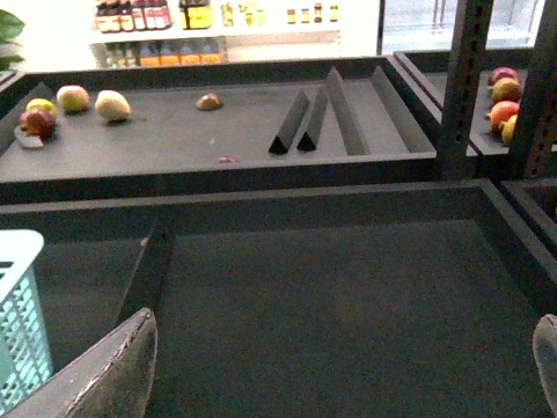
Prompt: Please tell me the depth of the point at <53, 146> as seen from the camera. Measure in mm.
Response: Roughly 1199 millimeters from the viewpoint.

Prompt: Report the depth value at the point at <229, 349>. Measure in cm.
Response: The depth is 60.6 centimeters.

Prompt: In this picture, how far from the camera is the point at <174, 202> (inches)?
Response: Depth: 32.1 inches.

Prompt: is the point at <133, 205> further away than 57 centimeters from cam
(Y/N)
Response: Y

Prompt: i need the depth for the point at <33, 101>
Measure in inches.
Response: It's 51.5 inches away.

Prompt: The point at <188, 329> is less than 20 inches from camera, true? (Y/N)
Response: N

